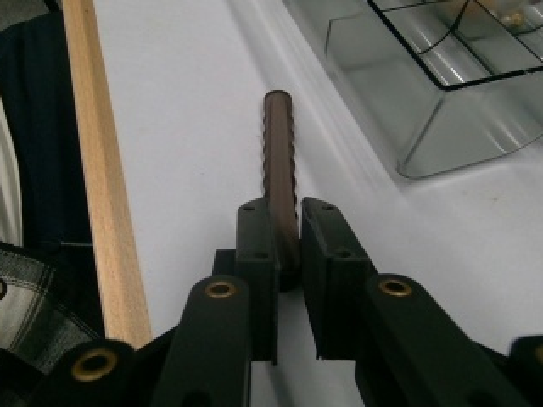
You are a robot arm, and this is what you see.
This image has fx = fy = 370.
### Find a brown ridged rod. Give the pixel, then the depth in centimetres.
(x=279, y=160), 12.5 centimetres

